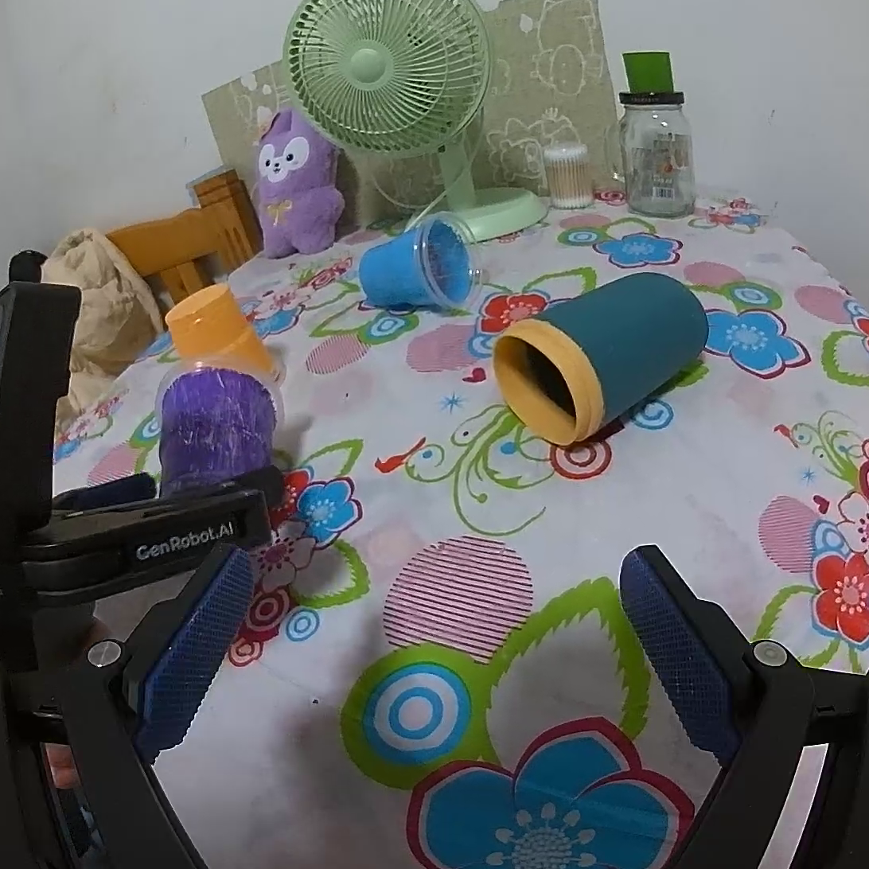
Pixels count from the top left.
The distance between the camera and the green fan comes out to 355 millimeters.
Measured along its longest side, the blue cup is about 98 millimeters.
The Euclidean distance from the green fan at x=388, y=56 to the blue cup at x=428, y=267 measures 223 millimeters.
The camera is separated from the blue cup by 342 millimeters.
